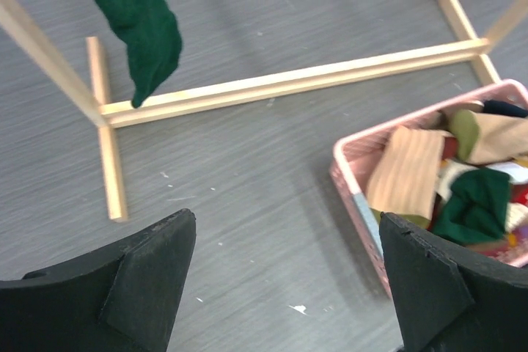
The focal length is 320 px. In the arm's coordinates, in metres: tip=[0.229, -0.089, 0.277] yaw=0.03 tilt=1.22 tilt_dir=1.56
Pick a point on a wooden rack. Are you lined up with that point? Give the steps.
Wooden rack: pixel (111, 115)
Where the gripper would land if it went straight down: (265, 263)
Error right in the image ~ -0.201 m
Error up in the image ~ 0.174 m
Image right, in the arm's axes = (cos(yaw), sin(yaw)) = (cos(0.03), sin(0.03)) = (1.000, 0.030)
Image up, in the arm's axes = (-sin(yaw), cos(yaw)) = (-0.030, 1.000)
Move = error right * image right + error up * image up = -0.201 * (1.000, 0.030) + 0.174 * (-0.030, 1.000) = (-0.206, 0.168) m
Goal = tip + move = (0.229, -0.089) + (-0.206, 0.168) = (0.023, 0.079) m
Distance to move = sqrt((-0.206)**2 + 0.168**2) = 0.266 m
Lined up (within 0.02 m)? 0.266 >= 0.02, so no
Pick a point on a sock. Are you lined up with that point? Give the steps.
Sock: pixel (496, 106)
Where the gripper would land if it went straight down: (265, 263)
Error right in the image ~ 0.307 m
Error up in the image ~ 0.207 m
Image right, in the arm's axes = (cos(yaw), sin(yaw)) = (cos(0.03), sin(0.03)) = (1.000, 0.030)
Image up, in the arm's axes = (-sin(yaw), cos(yaw)) = (-0.030, 1.000)
Move = error right * image right + error up * image up = 0.307 * (1.000, 0.030) + 0.207 * (-0.030, 1.000) = (0.301, 0.216) m
Goal = tip + move = (0.229, -0.089) + (0.301, 0.216) = (0.530, 0.127) m
Distance to move = sqrt(0.301**2 + 0.216**2) = 0.370 m
Lined up (within 0.02 m)? 0.370 >= 0.02, so no
